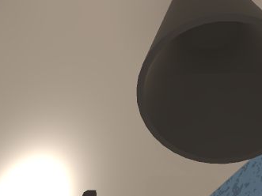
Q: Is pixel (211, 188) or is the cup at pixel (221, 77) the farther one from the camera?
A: Pixel (211, 188) is deeper.
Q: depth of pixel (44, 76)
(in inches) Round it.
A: Roughly 12 in from the viewpoint.
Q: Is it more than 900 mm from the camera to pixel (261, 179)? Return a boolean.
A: False
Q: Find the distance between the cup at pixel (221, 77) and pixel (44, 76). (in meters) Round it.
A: Looks like 0.13 m.
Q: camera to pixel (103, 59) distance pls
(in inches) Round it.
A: It's roughly 11 in from the lens.
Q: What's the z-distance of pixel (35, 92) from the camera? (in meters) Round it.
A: 0.30 m or so.
